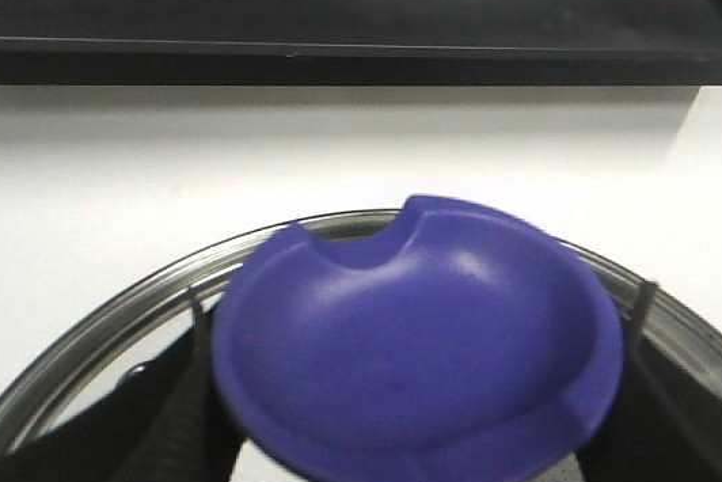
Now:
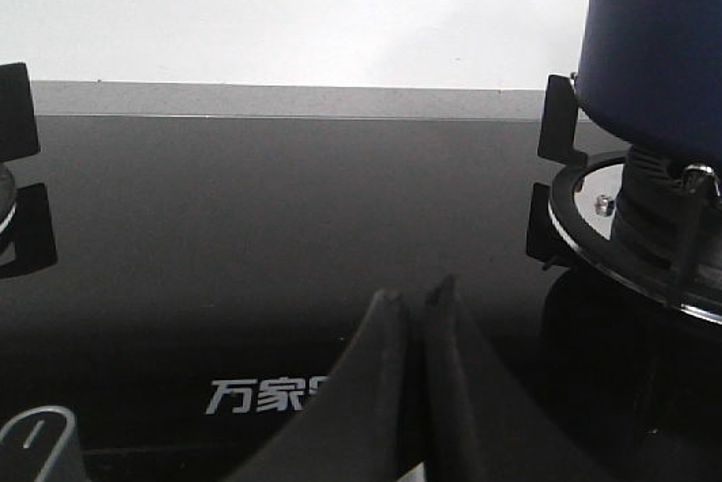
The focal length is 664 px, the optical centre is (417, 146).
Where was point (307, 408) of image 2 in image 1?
on the gripper
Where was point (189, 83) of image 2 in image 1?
out of view
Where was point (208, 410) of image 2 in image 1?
out of view
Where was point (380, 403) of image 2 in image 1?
on the gripper
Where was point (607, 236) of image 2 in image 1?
out of view
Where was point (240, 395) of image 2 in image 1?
out of view
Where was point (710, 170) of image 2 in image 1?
out of view
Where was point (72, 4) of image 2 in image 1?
out of view
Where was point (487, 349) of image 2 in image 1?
on the gripper
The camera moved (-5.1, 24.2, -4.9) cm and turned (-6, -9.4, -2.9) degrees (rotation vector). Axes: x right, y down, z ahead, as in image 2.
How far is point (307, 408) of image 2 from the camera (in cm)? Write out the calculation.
Match in image 1: it moves with the camera, so can't triangulate
Estimated depth ≈ 7.2 cm
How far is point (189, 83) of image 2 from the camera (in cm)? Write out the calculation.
Match in image 1: out of view, so can't triangulate
Estimated depth ≈ 53.4 cm
